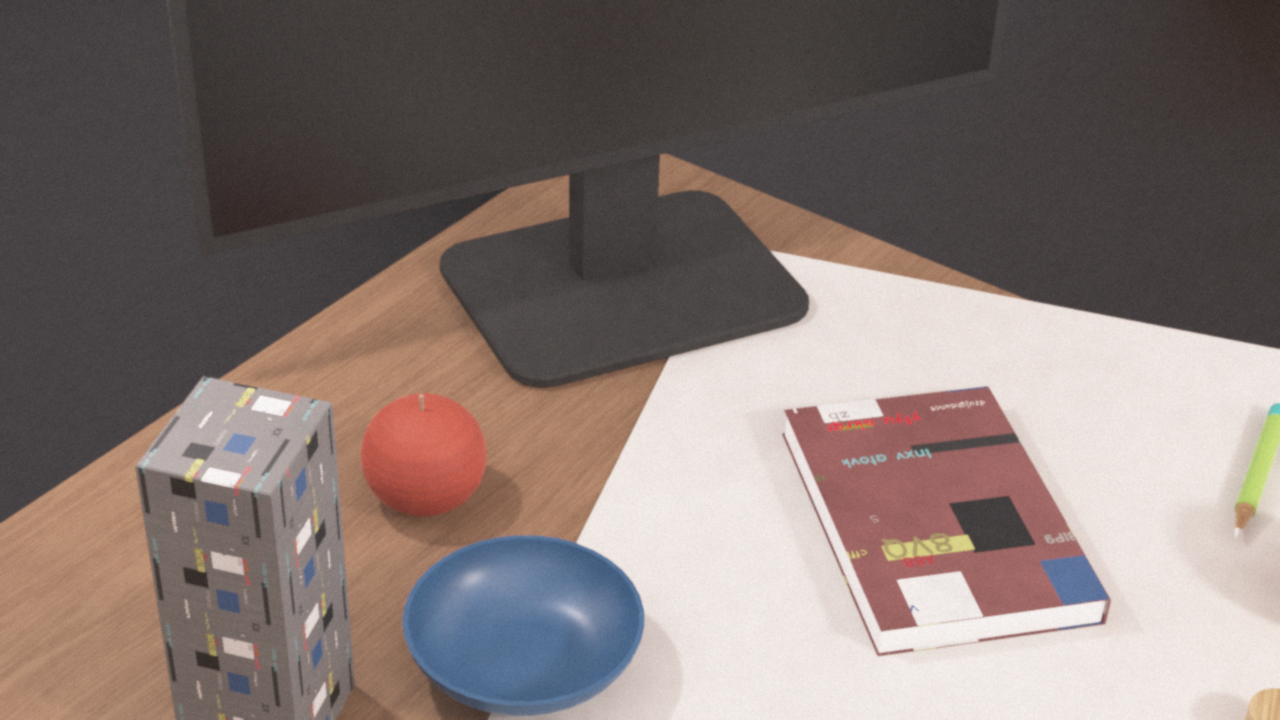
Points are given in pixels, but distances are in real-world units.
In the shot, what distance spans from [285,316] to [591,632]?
1606 millimetres

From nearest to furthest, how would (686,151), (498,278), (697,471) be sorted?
1. (697,471)
2. (498,278)
3. (686,151)

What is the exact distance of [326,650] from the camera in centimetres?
104.4

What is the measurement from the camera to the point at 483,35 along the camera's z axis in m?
1.232

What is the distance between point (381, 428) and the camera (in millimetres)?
1179

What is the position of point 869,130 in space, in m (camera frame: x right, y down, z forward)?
(0.347, -0.347, 3.078)

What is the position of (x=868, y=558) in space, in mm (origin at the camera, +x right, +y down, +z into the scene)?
(130, 113, 1160)

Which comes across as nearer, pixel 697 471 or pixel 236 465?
pixel 236 465

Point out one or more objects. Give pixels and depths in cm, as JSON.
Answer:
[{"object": "marker", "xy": [1258, 469], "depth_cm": 124.5}, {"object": "book", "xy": [941, 521], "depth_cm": 118.8}]

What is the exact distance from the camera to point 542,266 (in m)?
1.403

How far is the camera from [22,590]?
115.2cm

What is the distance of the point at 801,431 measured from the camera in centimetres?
125.0

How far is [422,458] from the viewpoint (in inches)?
45.93

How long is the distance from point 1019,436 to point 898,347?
0.372ft

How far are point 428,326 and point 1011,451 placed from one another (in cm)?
39.6

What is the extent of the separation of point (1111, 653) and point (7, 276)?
1947mm

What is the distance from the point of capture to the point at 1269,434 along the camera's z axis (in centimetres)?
127.3

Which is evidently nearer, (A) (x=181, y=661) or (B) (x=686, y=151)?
(A) (x=181, y=661)
